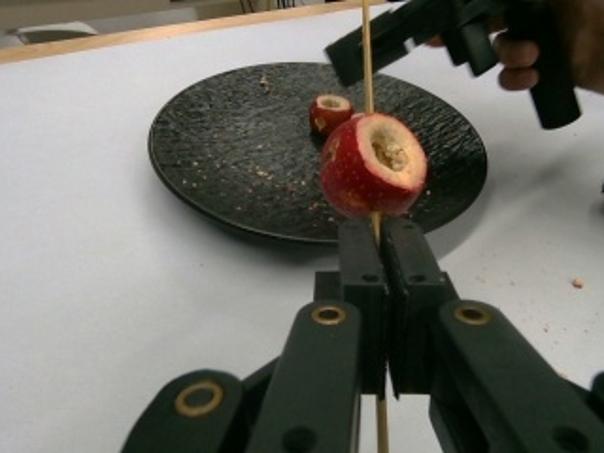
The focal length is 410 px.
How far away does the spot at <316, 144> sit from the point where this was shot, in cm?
27.3
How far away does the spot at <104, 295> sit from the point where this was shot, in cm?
19.1
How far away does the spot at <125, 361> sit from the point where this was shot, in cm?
16.8
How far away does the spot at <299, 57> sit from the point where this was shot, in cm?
40.3
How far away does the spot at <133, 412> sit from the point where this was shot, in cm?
15.3
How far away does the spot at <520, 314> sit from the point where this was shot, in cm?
18.9
